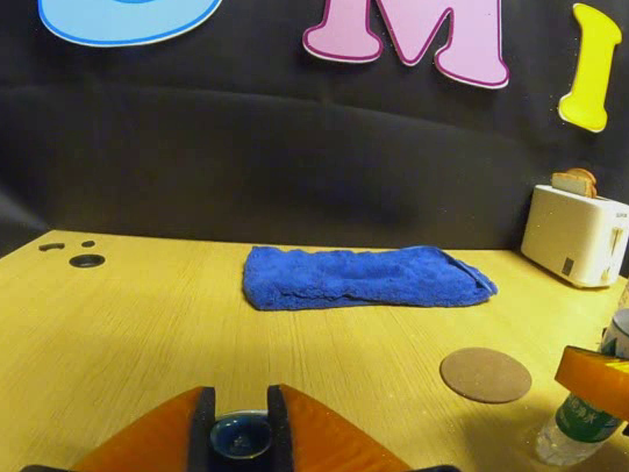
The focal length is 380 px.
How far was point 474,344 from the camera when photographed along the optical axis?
14.41 inches

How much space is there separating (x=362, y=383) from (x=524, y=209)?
0.564 metres

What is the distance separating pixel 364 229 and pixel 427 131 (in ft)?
0.690

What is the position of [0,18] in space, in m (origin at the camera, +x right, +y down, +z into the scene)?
(-0.457, -0.392, 0.320)

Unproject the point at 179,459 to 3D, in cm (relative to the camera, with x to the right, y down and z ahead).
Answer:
(-3.4, 7.5, 8.5)

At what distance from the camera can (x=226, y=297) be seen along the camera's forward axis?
435 millimetres

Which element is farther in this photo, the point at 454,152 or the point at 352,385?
the point at 454,152

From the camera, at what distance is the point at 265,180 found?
557 millimetres

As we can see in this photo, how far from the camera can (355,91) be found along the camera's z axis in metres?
0.501

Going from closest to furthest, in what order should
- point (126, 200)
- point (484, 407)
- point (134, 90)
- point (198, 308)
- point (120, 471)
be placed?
point (120, 471) → point (484, 407) → point (198, 308) → point (134, 90) → point (126, 200)

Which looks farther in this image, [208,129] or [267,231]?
[267,231]

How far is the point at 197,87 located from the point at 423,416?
51.2 centimetres

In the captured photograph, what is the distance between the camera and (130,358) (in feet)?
0.933

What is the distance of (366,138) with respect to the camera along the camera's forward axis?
54.2 centimetres

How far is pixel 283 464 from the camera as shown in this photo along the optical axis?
0.087 meters

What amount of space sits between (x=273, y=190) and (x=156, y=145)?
0.642ft

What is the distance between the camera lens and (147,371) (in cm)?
27.2
